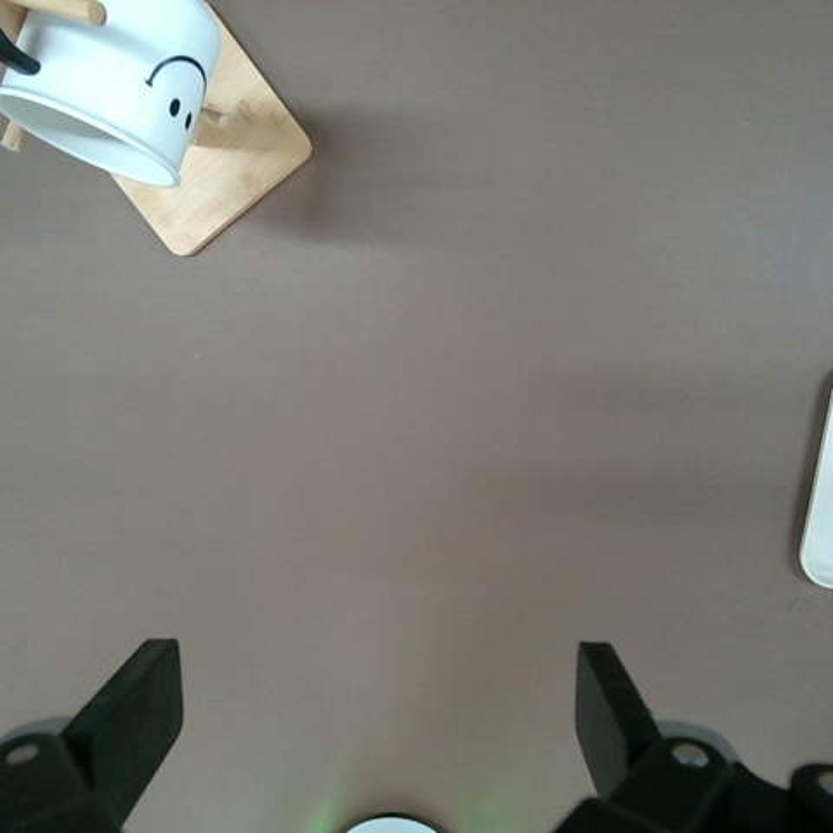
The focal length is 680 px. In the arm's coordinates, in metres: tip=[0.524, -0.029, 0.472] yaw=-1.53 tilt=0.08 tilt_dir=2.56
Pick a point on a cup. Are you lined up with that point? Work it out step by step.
Cup: pixel (110, 94)
Where the gripper would land: (433, 413)
Gap right in the image ≈ -0.143 m
Gap up in the image ≈ 0.198 m
Image right, in the arm's axes = (cos(yaw), sin(yaw)) = (cos(-1.53), sin(-1.53)) = (0.041, -0.999)
Image up, in the arm's axes = (-sin(yaw), cos(yaw)) = (0.999, 0.041)
Move = gap right * image right + gap up * image up = -0.143 * (0.041, -0.999) + 0.198 * (0.999, 0.041) = (0.192, 0.151) m
Target = tip + move = (0.524, -0.029) + (0.192, 0.151) = (0.716, 0.122) m
Length of the move = sqrt(0.192^2 + 0.151^2) = 0.244 m
Lined up (within 0.02 m)? 0.244 >= 0.02, so no
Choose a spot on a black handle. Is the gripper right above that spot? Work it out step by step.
Black handle: pixel (13, 56)
Where the gripper would land: (433, 413)
Gap right in the image ≈ -0.179 m
Gap up in the image ≈ 0.210 m
Image right, in the arm's axes = (cos(yaw), sin(yaw)) = (cos(-1.53), sin(-1.53)) = (0.041, -0.999)
Image up, in the arm's axes = (-sin(yaw), cos(yaw)) = (0.999, 0.041)
Move = gap right * image right + gap up * image up = -0.179 * (0.041, -0.999) + 0.210 * (0.999, 0.041) = (0.202, 0.187) m
Target = tip + move = (0.524, -0.029) + (0.202, 0.187) = (0.726, 0.158) m
Length of the move = sqrt(0.202^2 + 0.187^2) = 0.275 m
Lined up (within 0.02 m)? 0.275 >= 0.02, so no
